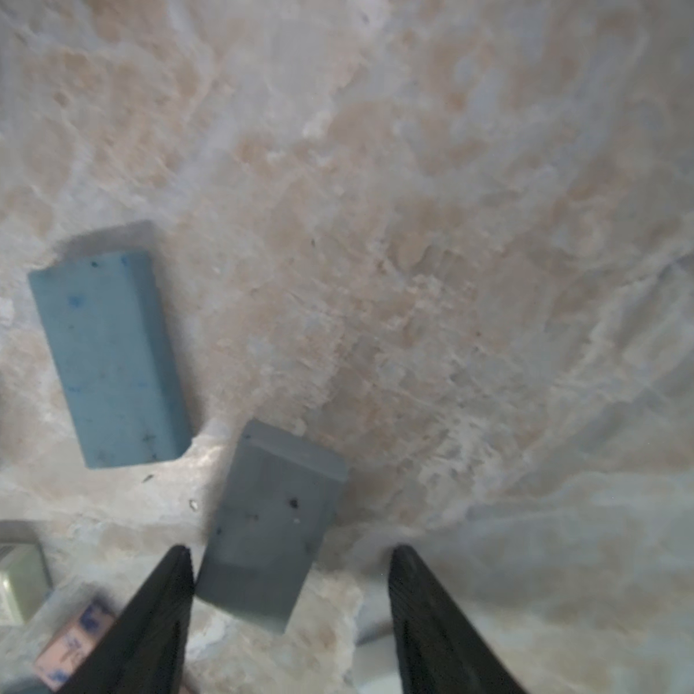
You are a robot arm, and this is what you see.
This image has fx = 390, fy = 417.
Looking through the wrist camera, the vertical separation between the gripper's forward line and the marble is 3 in up.
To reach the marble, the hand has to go right.
